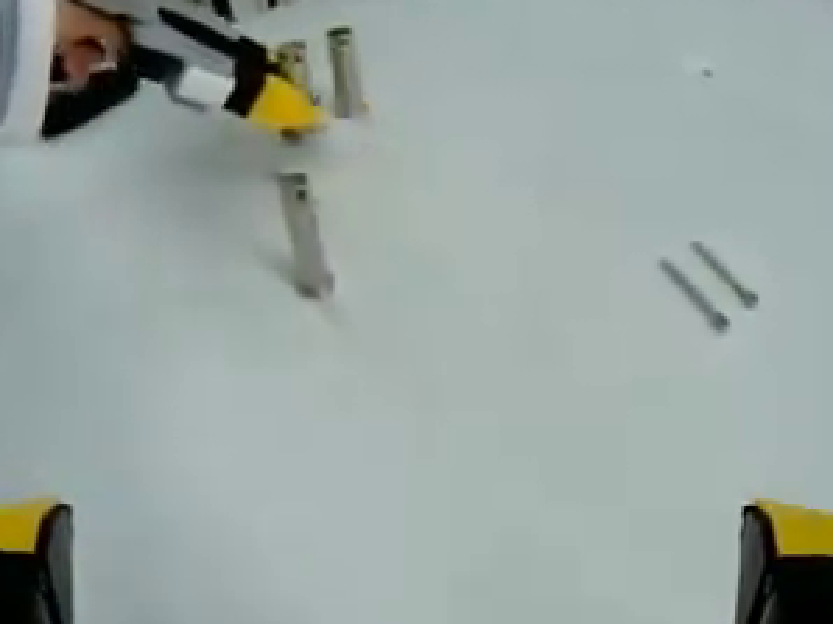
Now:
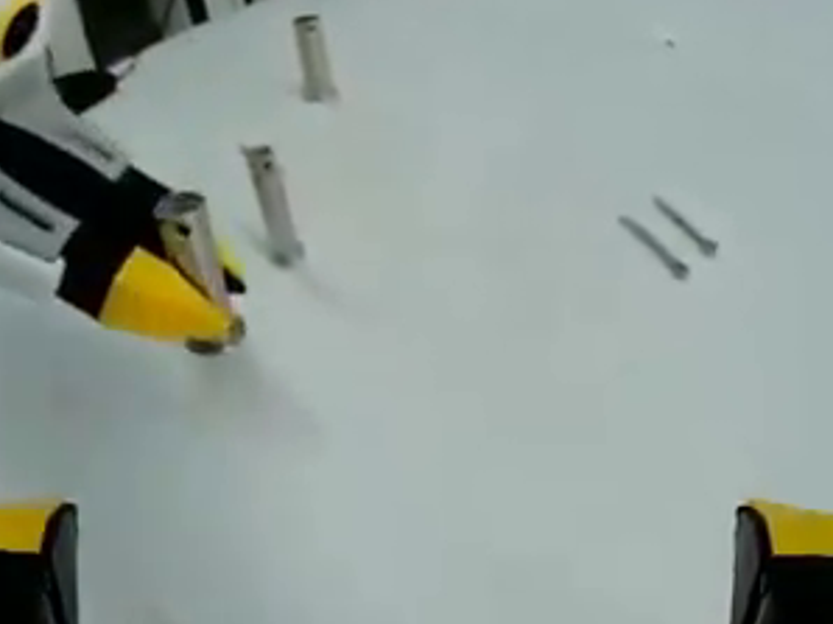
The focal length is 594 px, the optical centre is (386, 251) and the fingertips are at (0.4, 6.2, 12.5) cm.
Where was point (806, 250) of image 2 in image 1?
out of view
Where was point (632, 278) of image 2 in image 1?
[665, 323]
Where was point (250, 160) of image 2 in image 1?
[282, 186]
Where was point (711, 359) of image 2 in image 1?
[742, 412]
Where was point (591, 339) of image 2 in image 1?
[624, 389]
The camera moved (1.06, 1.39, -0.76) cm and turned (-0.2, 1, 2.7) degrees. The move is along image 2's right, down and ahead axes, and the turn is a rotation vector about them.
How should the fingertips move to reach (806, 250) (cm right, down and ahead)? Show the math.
In image 1: out of view, so can't triangulate
Depth by eye ≈ 26.0 cm
Right of the camera ≈ 22.4 cm
Down from the camera ≈ 0.0 cm
From the fingertips = (right, down, depth) − fingertips = (22.4, 0.0, 26.0) − (0.4, 6.2, 12.5) = (22.0, -6.2, 13.5) cm
Between the fingers? no
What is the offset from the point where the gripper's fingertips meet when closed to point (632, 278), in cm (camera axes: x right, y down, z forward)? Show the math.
In image 1: (665, 323)
Lens distortion: too large to triangulate
Depth by eye ≈ 26.3 cm
Right of the camera ≈ 11.6 cm
Down from the camera ≈ 1.3 cm
From the fingertips = (right, down, depth) − fingertips = (11.6, 1.3, 26.3) − (0.4, 6.2, 12.5) = (11.2, -4.9, 13.8) cm
Between the fingers? no
